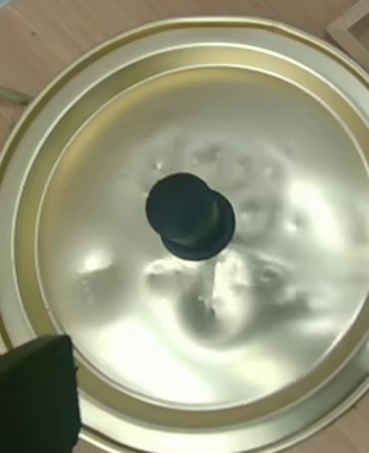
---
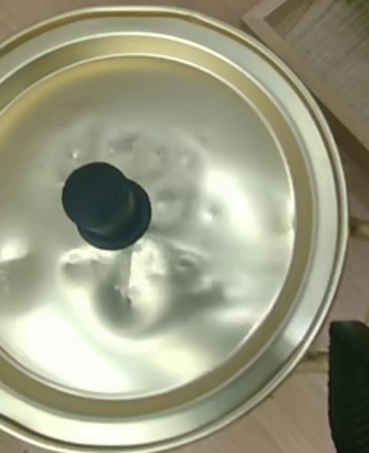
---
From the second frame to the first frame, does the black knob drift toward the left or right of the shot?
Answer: right
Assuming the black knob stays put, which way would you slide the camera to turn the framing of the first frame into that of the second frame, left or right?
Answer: right
